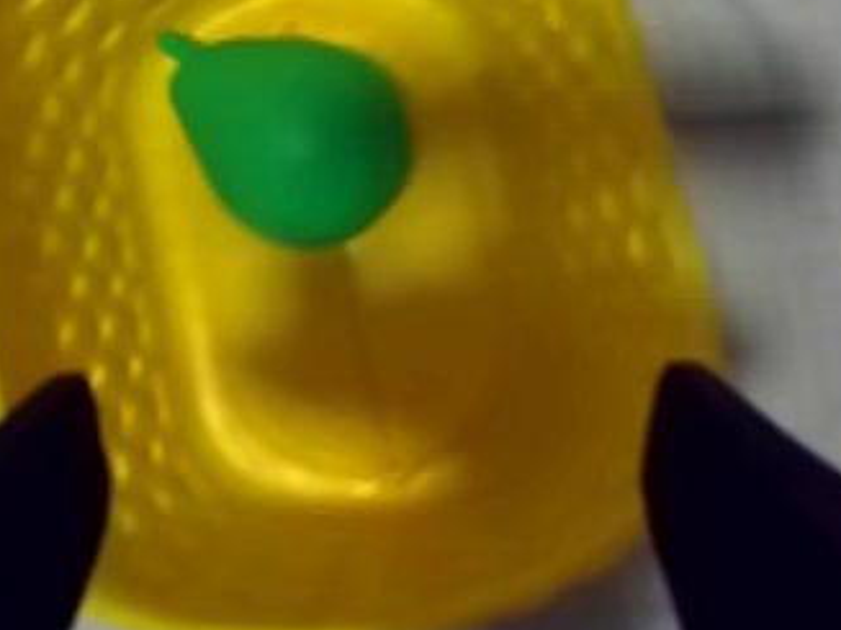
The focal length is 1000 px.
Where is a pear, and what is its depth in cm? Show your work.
Pixel: (286, 101)
Opposite edges: (189, 138), (410, 147)
Apparent size = sqrt((410 - 189)^2 + (147 - 138)^2) = 221 px
Actual size ≈ 6.7 cm
Depth = focal length * actual size / apparent size = 1000 * 6.7 / 221 = 30.3 cm
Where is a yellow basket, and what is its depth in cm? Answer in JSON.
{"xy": [376, 397], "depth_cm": 32.4}
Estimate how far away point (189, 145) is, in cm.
30.7
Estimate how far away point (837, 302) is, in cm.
32.3
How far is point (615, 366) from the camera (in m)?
0.268
